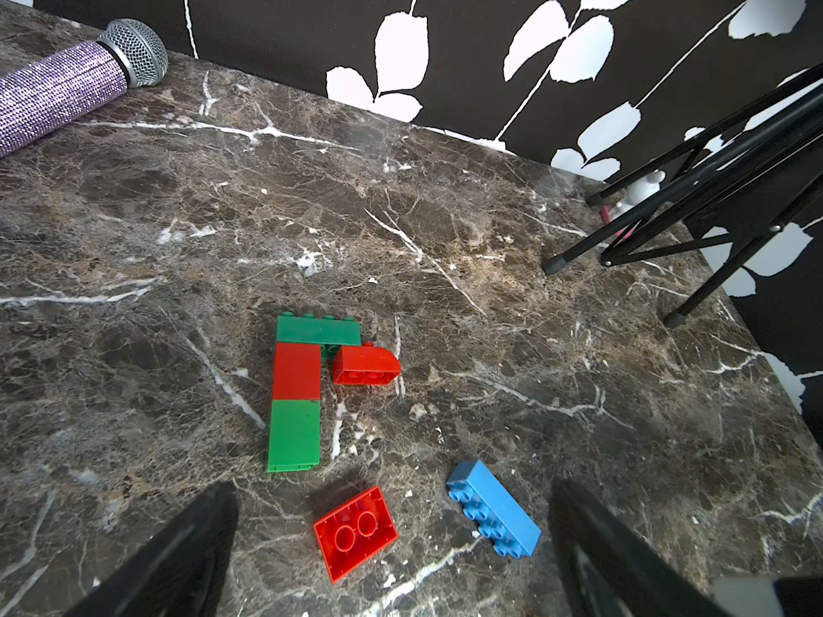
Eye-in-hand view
What displacement of the green brick at (x=294, y=422), in camera-frame left/right, up/down and forward/back, would make it coincide with the sequinned microphone at (x=95, y=67)? 0.186 meters to the left, 0.258 meters up, 0.066 meters forward.
Is the green brick at (x=294, y=422) over 0.017 meters across? Yes.
